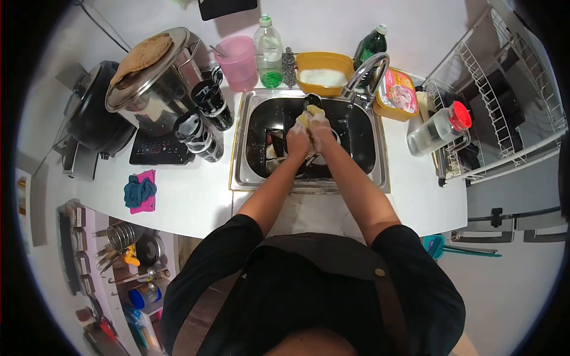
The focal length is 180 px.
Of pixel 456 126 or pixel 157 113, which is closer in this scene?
pixel 456 126

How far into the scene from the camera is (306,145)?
1.416ft

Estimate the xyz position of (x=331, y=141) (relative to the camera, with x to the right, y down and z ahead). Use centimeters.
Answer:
(8.8, -7.7, 41.1)

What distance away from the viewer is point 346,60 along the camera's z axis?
502 millimetres

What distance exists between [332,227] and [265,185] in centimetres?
21.9

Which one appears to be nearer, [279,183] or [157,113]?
[279,183]

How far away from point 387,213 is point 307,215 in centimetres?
21.4

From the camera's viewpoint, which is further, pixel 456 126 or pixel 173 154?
pixel 173 154

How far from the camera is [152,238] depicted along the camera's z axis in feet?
3.37

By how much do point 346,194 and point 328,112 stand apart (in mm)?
368

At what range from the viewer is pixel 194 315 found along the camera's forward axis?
12.2 cm

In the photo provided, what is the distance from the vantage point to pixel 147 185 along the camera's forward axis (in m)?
0.46

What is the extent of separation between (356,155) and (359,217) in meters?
0.39

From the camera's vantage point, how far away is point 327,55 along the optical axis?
0.51 m

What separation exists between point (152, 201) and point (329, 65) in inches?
29.59

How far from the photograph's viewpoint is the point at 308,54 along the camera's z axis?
517 mm

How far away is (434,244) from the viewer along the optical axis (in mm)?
1195

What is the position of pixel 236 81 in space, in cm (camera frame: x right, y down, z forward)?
(-18.4, -30.7, 52.4)

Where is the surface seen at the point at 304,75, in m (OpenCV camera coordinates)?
(0.040, -0.335, 0.554)

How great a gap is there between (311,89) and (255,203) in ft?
1.18

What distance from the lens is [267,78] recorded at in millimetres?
514
